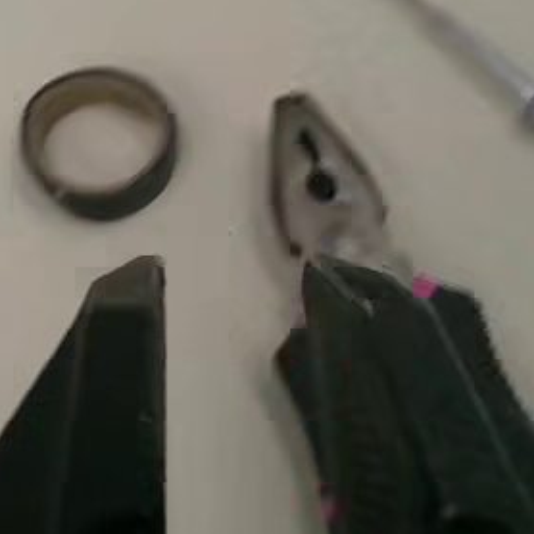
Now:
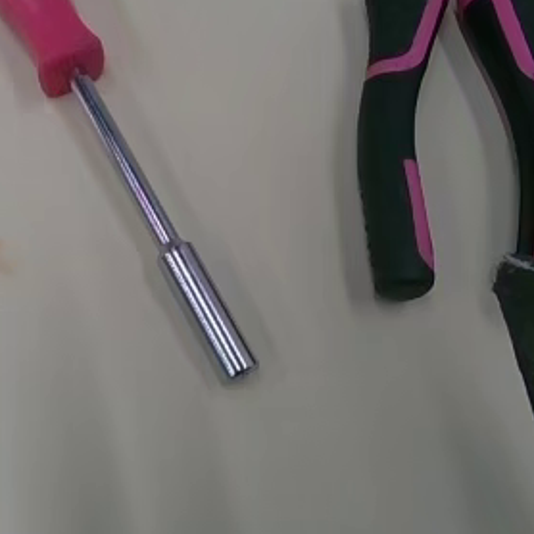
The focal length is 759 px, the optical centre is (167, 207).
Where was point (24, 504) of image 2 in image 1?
out of view
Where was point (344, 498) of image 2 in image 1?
out of view
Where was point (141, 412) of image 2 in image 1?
out of view
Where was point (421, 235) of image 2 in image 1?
out of view
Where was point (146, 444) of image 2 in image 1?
out of view
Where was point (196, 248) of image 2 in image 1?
out of view
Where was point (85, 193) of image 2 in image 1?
out of view
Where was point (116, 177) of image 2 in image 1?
out of view
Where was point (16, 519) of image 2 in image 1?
out of view
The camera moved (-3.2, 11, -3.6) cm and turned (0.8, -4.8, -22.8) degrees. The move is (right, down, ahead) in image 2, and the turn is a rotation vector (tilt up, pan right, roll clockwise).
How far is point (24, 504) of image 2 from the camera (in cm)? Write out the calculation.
Match in image 1: out of view, so can't triangulate
Depth ≈ 16.0 cm
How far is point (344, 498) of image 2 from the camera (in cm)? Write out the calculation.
Match in image 1: out of view, so can't triangulate
Depth ≈ 16.1 cm
